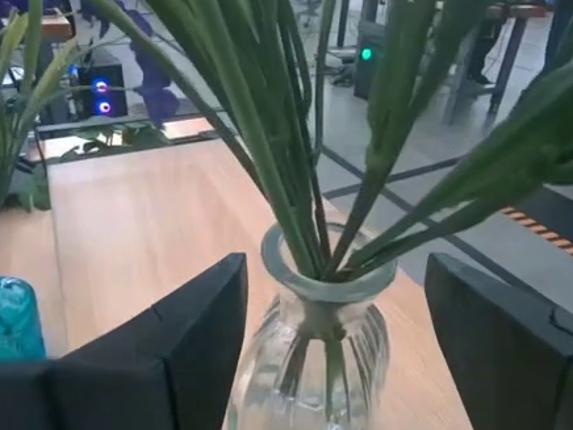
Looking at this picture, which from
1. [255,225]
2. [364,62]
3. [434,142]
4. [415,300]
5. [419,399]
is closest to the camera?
[255,225]

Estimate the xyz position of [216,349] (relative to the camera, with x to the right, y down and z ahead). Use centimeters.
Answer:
(-1.3, 2.5, 8.0)

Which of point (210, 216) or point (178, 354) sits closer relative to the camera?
point (178, 354)

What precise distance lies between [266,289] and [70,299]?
0.110 m

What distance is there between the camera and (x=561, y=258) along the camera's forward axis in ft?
6.069

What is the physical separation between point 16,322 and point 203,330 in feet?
1.059

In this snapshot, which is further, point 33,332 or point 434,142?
point 434,142

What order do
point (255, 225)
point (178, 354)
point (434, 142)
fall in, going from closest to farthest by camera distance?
point (178, 354)
point (255, 225)
point (434, 142)

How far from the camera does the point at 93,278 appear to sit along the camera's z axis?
25.7 cm

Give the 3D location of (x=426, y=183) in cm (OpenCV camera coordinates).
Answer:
(79.7, -18.1, 239.7)

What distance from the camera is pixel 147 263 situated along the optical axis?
10.59 inches

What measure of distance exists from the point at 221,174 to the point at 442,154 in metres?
2.572

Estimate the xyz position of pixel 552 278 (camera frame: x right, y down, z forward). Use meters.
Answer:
(1.110, 0.263, 1.740)

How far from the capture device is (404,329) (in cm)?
42.7

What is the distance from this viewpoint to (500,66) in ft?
10.464

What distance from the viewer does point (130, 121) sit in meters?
0.501

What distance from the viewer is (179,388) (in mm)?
63

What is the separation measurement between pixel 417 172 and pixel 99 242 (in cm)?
237.7

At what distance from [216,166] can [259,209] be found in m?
0.078

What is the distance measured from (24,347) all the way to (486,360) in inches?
14.27

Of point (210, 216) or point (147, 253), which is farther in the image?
point (210, 216)

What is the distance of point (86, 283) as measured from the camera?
252mm

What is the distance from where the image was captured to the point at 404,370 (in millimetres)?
387
